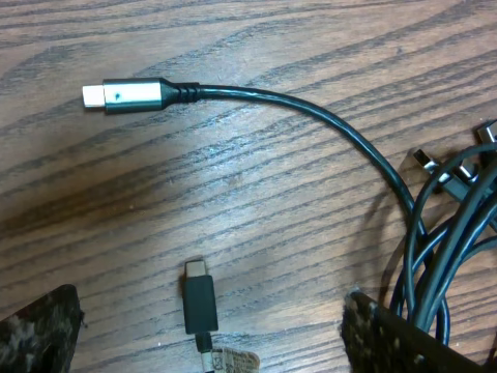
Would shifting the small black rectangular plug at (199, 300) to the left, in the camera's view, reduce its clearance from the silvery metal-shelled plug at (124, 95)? yes
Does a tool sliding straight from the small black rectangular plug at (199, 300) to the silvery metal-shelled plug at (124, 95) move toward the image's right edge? no
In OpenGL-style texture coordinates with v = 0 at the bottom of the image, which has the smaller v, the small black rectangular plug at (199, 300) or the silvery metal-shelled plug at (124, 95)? the small black rectangular plug
